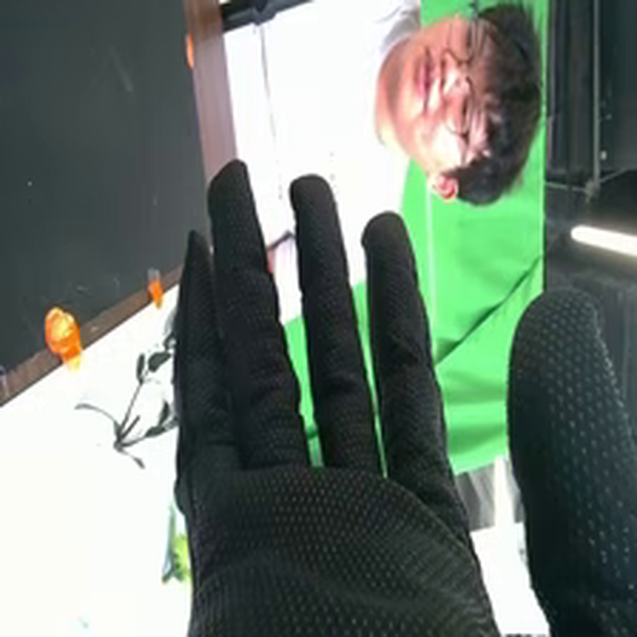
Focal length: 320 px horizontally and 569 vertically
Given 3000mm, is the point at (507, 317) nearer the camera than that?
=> yes
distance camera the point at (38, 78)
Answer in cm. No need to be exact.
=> around 16cm
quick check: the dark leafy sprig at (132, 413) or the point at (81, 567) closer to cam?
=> the point at (81, 567)
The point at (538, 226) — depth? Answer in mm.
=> around 1399mm
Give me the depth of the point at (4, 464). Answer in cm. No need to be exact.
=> around 13cm
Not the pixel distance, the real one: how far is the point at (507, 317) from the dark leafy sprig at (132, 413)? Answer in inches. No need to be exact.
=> around 61in
